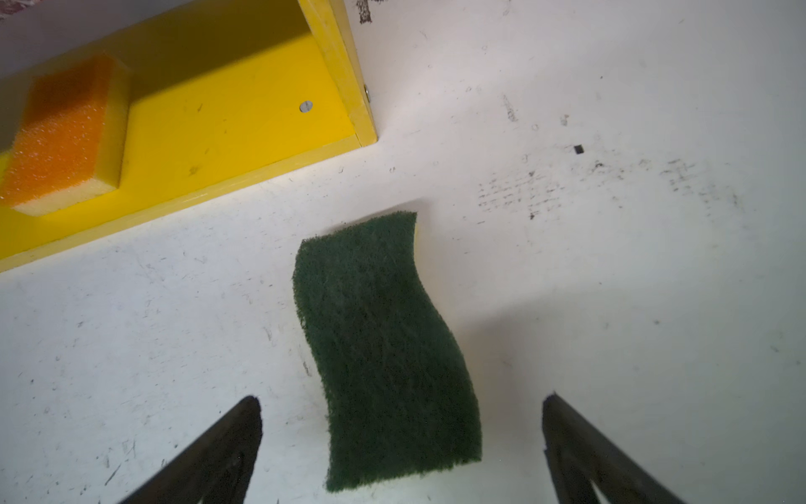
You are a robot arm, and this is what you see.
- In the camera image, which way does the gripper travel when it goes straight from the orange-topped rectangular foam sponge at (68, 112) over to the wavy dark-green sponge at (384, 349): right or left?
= right
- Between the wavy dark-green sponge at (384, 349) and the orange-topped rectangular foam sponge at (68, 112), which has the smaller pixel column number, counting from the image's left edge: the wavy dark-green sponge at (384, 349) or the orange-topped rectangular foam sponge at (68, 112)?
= the orange-topped rectangular foam sponge
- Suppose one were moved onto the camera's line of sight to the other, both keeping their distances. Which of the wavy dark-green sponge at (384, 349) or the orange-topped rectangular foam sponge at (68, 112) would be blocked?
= the orange-topped rectangular foam sponge
